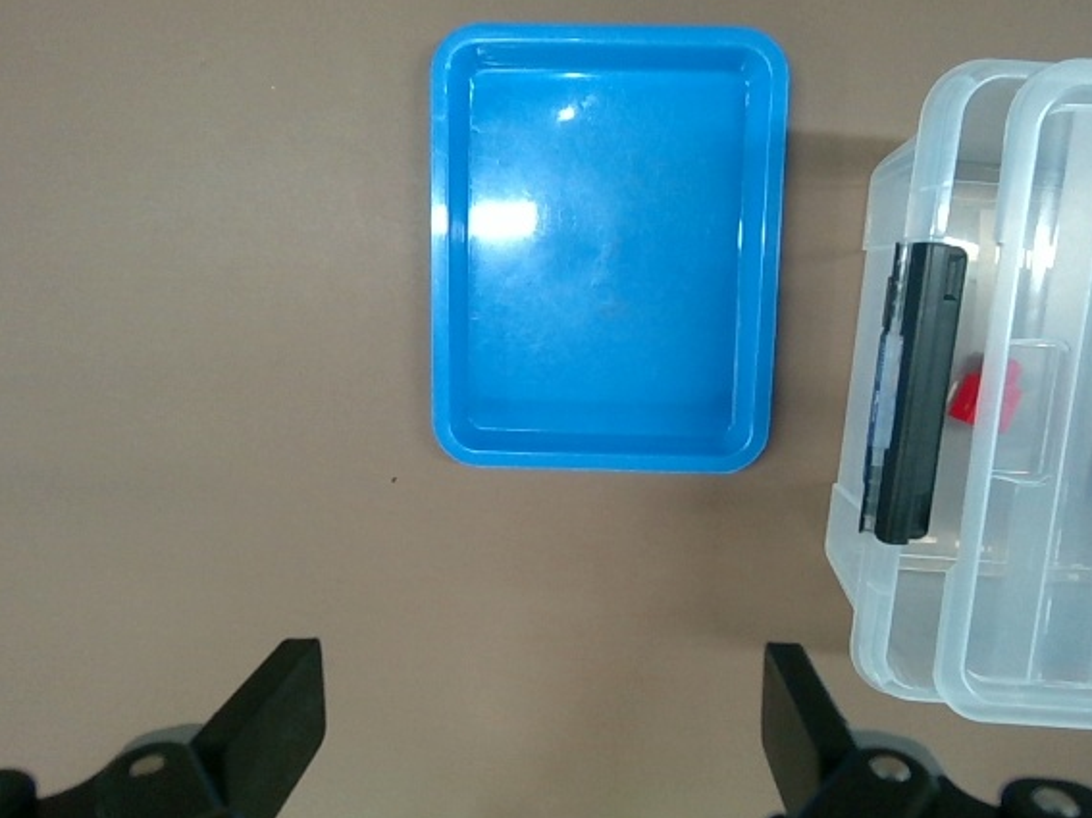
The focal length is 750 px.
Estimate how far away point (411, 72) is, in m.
0.577
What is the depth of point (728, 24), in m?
0.566
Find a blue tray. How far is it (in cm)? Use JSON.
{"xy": [607, 166], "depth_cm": 58.3}
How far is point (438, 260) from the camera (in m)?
0.579
